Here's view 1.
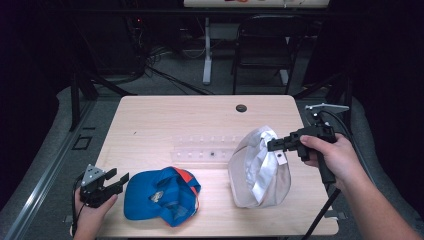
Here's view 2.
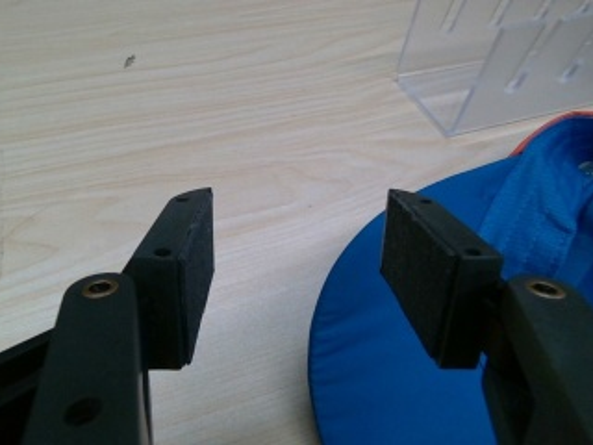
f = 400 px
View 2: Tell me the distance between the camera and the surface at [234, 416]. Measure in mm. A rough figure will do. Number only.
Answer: 144
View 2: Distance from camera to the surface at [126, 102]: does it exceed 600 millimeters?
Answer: no
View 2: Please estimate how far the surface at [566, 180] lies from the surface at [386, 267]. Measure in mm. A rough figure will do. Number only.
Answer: 117
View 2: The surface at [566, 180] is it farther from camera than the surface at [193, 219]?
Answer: yes
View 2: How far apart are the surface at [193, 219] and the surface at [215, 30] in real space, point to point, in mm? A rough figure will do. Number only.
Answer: 262
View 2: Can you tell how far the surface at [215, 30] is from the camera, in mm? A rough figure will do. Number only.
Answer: 306
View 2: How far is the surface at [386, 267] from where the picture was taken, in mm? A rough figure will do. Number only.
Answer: 113
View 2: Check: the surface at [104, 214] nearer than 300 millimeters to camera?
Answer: yes
